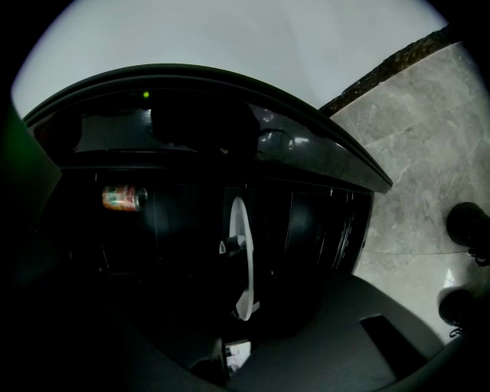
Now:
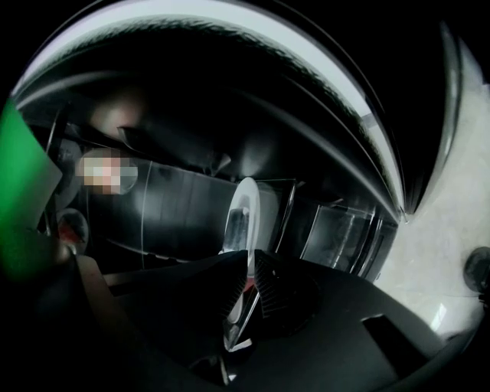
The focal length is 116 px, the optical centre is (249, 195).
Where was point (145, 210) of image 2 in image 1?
[155, 219]
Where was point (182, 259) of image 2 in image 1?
[192, 254]
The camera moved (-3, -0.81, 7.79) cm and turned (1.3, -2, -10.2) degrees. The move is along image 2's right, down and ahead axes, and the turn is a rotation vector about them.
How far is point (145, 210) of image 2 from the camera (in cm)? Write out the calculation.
In image 1: (155, 219)
Lens distortion: too large to triangulate
Depth by eye ≈ 24.1 cm
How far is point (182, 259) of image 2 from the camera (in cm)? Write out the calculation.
In image 1: (192, 254)
Lens distortion: too large to triangulate
Depth by eye ≈ 28.9 cm
